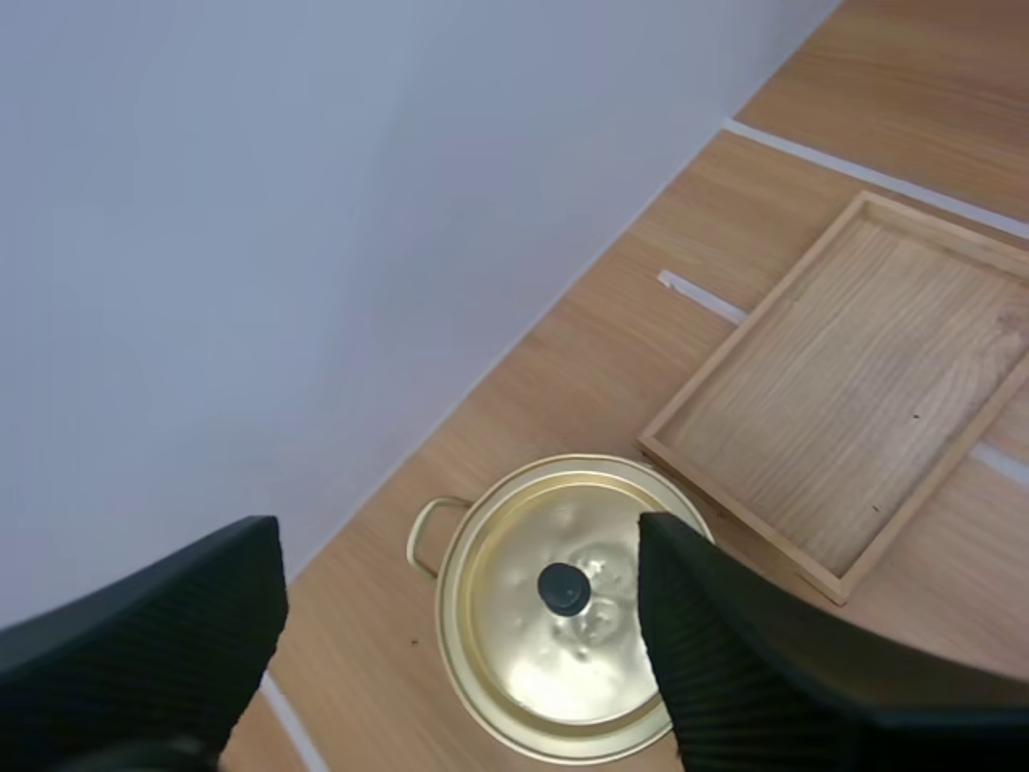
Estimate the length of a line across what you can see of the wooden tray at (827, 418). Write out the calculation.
Physical size ≈ 15.9 cm
Edge pixels: (769, 297), (962, 457)
Size in pixels = √((962 - 769)² + (457 - 297)²) = 251 px
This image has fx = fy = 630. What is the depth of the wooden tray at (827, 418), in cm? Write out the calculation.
Depth = focal length × physical size / size in pixels = 630 × 15.9 / 251 = 39.9 cm
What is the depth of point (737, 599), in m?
0.078
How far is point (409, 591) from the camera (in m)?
0.467
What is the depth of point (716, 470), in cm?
42.6
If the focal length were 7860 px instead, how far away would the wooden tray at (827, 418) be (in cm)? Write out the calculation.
Depth = focal length × physical size / size in pixels = 7860 × 15.9 / 251 = 497.9 cm
